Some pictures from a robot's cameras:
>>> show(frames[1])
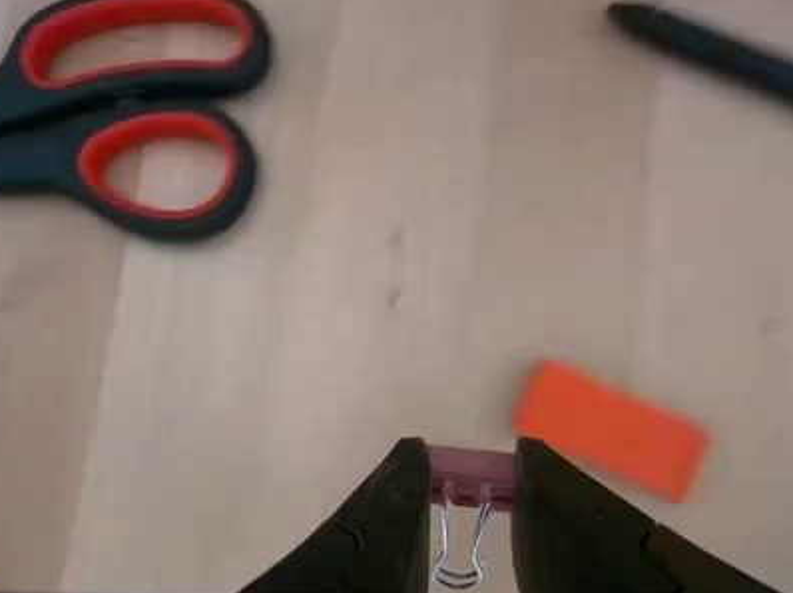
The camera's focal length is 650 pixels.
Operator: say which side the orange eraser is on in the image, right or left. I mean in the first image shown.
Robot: Right.
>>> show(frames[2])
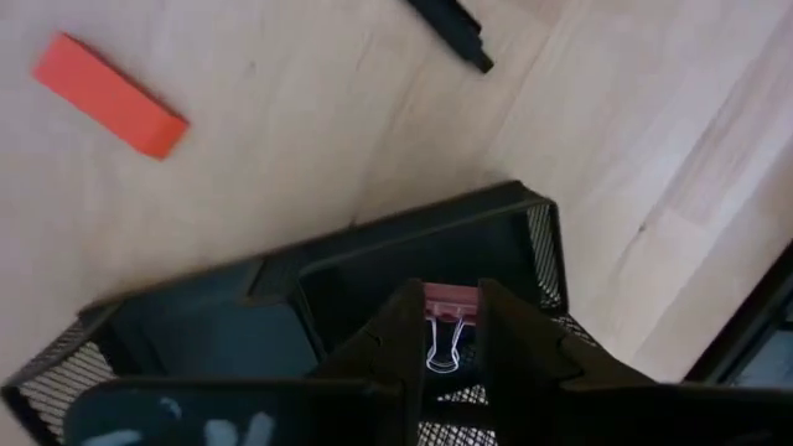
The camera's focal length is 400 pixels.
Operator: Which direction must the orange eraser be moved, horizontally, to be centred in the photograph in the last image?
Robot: Right.
